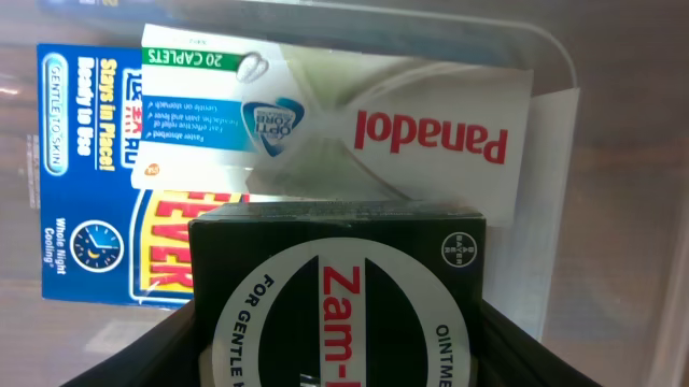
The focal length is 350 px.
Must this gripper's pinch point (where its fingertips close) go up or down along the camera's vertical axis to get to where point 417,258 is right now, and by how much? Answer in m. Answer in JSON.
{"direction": "up", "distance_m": 0.021}

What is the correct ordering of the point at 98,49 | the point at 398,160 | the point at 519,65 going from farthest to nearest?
the point at 519,65
the point at 98,49
the point at 398,160

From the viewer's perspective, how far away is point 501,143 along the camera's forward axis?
3.92 inches

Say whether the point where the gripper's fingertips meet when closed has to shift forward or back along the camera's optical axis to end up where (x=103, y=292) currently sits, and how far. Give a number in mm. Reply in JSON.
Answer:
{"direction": "forward", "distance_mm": 43}

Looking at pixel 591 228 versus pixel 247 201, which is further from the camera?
pixel 591 228

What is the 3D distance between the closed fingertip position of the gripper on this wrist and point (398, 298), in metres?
0.029

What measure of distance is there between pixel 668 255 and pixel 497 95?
0.156 meters

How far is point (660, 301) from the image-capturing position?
17.7 cm

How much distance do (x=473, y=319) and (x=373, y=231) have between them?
1.12 inches

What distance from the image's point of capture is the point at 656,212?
0.173m

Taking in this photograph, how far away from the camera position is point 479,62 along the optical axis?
6.45 inches

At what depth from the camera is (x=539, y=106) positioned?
16.6cm

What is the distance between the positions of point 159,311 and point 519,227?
0.183m

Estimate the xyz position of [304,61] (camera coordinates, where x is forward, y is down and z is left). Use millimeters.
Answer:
(100, -37, 11)

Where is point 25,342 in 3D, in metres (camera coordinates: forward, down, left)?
(0.175, 0.076, 0.159)

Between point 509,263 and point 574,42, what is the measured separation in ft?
0.363

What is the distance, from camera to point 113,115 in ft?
0.411

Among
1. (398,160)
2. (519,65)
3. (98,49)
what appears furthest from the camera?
(519,65)

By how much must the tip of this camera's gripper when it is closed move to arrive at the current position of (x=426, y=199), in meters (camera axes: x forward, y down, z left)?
(0.005, -0.033, -0.024)

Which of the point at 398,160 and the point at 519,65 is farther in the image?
the point at 519,65

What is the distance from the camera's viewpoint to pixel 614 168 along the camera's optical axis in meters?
0.170

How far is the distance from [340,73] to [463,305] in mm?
68

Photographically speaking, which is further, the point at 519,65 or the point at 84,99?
the point at 519,65

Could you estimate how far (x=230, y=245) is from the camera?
0.072m

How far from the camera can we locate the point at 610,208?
17.2 cm

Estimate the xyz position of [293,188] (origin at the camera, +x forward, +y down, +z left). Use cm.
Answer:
(10.2, -0.1, 1.4)

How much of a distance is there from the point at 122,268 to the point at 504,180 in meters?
0.142
